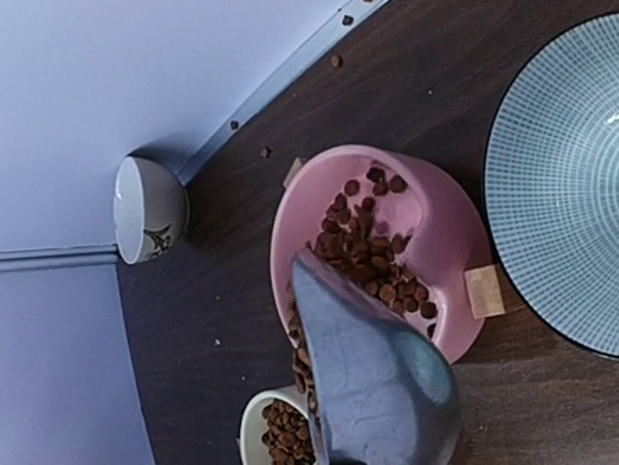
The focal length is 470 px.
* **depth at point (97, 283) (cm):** 78.1
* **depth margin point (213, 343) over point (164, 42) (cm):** 15.8
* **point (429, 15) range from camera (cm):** 24.9
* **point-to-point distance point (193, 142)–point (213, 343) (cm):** 21.4
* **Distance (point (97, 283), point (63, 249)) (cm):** 8.8
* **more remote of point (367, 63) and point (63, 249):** point (63, 249)
